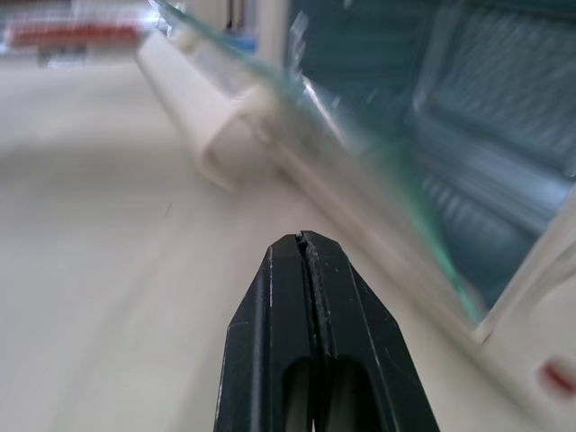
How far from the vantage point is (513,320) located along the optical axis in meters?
0.148

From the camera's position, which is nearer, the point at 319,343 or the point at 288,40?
the point at 319,343

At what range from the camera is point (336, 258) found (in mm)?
76

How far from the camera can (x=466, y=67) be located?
0.365 meters

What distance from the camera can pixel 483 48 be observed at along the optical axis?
34.9 centimetres

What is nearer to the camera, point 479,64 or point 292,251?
point 292,251

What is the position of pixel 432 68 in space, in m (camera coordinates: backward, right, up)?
(-0.391, 0.166, 0.163)

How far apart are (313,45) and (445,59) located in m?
0.166

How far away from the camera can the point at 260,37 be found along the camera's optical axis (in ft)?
0.982

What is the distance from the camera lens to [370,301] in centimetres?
6.7

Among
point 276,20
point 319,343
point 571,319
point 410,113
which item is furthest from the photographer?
point 410,113

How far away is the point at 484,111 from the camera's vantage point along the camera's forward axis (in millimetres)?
359

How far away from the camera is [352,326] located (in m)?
0.061

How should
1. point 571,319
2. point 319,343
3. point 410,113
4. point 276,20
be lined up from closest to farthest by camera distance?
point 319,343 → point 571,319 → point 276,20 → point 410,113

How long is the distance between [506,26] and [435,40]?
6.8cm

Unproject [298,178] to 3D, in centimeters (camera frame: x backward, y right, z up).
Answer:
(-31.0, 1.3, 3.2)

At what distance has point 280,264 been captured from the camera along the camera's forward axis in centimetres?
7.4

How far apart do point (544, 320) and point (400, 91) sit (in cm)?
31.9

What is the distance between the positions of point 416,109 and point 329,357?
40.9 centimetres

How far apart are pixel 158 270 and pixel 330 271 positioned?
0.192 metres

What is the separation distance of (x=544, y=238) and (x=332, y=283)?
11.2 cm

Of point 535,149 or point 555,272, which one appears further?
point 535,149

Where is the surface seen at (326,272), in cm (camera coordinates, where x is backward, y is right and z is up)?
(-7.1, 0.9, -1.1)
